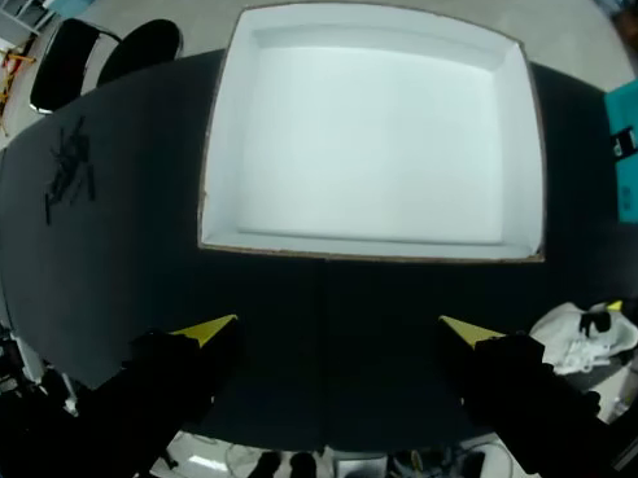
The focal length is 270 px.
- Point 291,141: less than 58 cm from camera? Format: JSON
- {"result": true}
- Point 380,250: less than 17 cm from camera? Format: JSON
- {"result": false}
- Point 122,117: less than 80 cm from camera? Format: JSON
- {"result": true}
